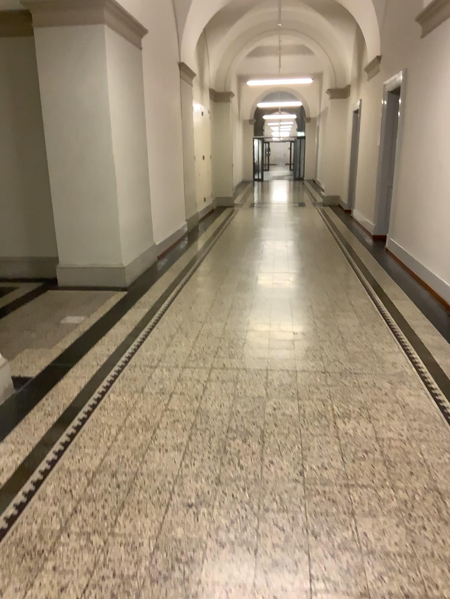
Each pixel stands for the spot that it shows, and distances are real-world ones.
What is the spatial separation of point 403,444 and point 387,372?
0.89m

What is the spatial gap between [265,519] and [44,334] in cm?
281

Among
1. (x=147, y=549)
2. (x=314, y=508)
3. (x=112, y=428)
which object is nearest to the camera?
(x=147, y=549)

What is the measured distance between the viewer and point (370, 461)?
8.13 feet

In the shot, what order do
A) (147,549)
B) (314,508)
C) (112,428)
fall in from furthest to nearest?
(112,428) > (314,508) > (147,549)

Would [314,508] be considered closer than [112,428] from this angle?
Yes

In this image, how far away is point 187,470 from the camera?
7.99ft

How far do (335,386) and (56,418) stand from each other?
1740mm

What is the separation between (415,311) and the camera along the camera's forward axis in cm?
461

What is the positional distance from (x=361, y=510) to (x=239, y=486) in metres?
0.54

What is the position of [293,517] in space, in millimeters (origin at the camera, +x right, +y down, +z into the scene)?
(292, 951, 2115)

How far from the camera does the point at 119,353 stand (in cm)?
384

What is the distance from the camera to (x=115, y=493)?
7.47 ft

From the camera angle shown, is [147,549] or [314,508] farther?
[314,508]

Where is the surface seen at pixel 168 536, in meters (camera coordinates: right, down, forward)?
(-0.22, 0.99, 2.02)

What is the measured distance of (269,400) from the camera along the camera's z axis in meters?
3.09

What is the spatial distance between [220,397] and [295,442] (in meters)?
0.65

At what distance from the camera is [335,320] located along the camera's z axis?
4.47m

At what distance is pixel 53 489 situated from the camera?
2312 mm

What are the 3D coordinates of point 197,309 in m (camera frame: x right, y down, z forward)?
(-0.27, 0.16, 4.88)

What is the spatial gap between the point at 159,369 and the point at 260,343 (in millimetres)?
881

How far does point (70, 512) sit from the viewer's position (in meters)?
2.16
